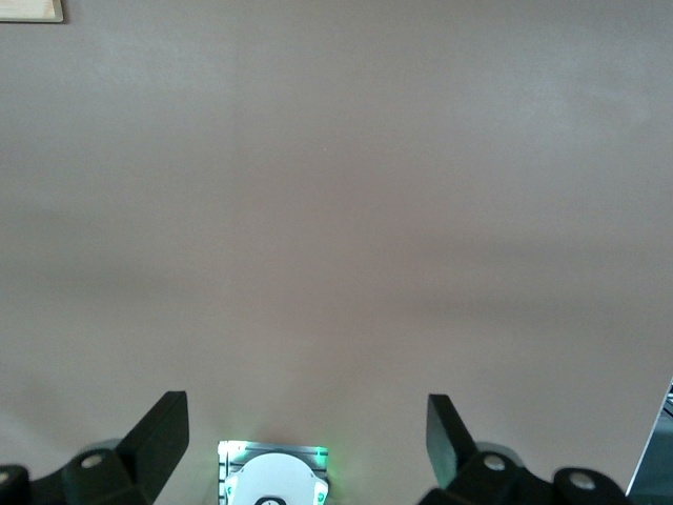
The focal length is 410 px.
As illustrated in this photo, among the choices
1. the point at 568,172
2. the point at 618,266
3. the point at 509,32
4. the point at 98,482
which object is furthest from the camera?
the point at 618,266

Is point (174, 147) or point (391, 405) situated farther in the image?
point (391, 405)

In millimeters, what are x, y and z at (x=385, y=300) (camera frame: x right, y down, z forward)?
(74, 74, 651)

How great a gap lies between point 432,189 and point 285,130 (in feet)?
0.750

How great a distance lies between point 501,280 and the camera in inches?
25.25

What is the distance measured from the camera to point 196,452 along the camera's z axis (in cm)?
74.2

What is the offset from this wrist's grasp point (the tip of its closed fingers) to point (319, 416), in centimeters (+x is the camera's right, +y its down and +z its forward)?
(-2.4, 22.6, 55.4)

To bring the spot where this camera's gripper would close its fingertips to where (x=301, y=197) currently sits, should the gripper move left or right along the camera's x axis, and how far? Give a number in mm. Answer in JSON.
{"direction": "left", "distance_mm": 45}

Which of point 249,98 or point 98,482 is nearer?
point 98,482

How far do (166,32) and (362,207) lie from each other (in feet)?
1.159

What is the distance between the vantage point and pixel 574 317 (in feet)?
2.171

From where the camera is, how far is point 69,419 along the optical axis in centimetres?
71.8

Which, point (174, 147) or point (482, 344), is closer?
point (174, 147)

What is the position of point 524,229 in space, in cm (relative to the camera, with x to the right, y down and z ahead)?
(28.2, -3.7, 61.7)

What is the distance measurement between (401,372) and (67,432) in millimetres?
608

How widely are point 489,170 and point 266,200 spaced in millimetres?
329

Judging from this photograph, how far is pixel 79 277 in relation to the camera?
63.7 cm

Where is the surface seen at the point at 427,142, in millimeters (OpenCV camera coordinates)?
(125, -159, 578)

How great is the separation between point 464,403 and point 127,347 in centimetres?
58.3

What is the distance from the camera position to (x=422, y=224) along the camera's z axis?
613 mm

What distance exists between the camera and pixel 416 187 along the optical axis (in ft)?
1.958

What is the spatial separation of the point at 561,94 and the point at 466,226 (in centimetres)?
22.1

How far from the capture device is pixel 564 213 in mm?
609

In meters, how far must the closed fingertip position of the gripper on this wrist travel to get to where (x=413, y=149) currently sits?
0.481

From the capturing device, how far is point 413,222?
0.613 metres

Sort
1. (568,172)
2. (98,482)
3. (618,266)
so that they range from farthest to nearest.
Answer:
(618,266) → (568,172) → (98,482)

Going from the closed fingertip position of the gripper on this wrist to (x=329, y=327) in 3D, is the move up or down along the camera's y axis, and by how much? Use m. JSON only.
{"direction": "down", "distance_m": 0.060}
